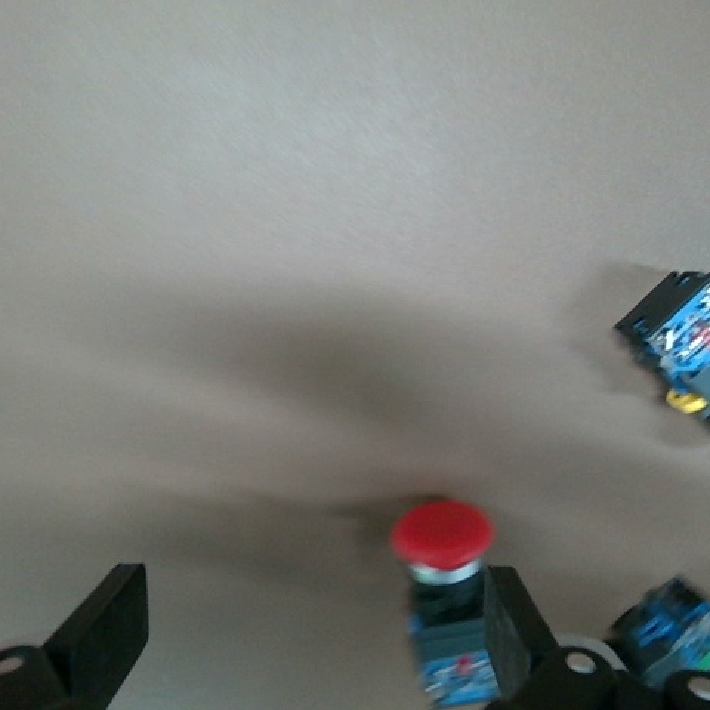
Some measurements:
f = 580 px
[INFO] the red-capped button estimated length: 39 mm
